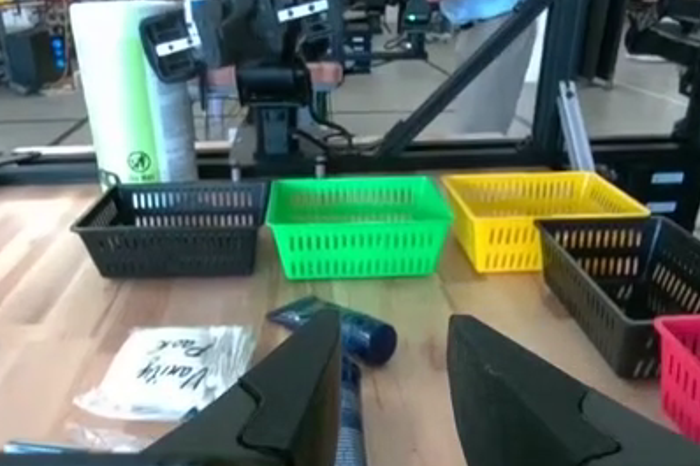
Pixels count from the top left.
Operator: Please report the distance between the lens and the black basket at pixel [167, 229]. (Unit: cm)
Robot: 46 cm.
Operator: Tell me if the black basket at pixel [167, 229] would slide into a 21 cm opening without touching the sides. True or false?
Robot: True.
